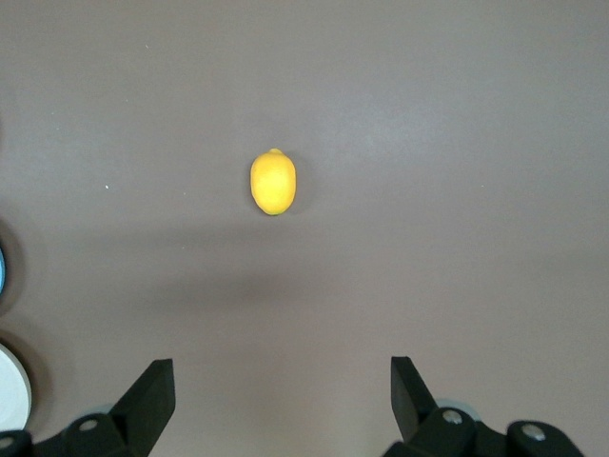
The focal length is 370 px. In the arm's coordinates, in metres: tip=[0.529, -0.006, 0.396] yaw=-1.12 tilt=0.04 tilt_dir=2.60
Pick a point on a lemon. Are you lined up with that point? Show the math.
Lemon: pixel (273, 171)
Where the gripper would land: (306, 233)
Offset right in the picture ≈ -0.041 m
Offset up in the picture ≈ 0.091 m
Picture right, in the arm's axes = (cos(yaw), sin(yaw)) = (cos(-1.12), sin(-1.12)) = (0.436, -0.900)
Picture up, in the arm's axes = (-sin(yaw), cos(yaw)) = (0.900, 0.436)
Move = offset right · picture right + offset up · picture up = -0.041 · (0.436, -0.900) + 0.091 · (0.900, 0.436) = (0.064, 0.077) m
Goal = tip + move = (0.529, -0.006) + (0.064, 0.077) = (0.593, 0.071) m
Length of the move = √(0.064² + 0.077²) = 0.100 m
Lined up (within 0.02 m)? 0.100 ≥ 0.02, so no
